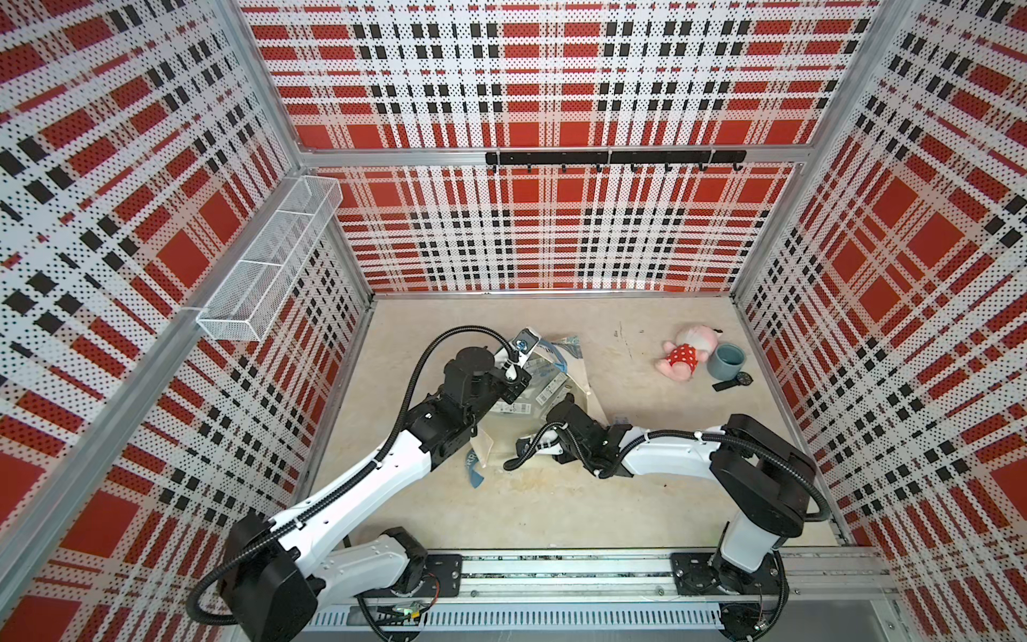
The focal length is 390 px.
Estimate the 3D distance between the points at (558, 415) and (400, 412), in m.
0.279
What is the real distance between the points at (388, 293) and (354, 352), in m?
0.235
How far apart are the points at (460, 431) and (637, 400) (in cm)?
57.5
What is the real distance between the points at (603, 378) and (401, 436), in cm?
63.2
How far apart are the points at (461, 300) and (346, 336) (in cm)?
35.5
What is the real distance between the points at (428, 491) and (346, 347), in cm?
54.9
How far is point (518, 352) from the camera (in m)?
0.608
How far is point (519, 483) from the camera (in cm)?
86.5
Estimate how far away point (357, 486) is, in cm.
46.3
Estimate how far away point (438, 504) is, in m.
0.856
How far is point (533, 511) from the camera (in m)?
0.829
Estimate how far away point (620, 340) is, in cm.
111.9
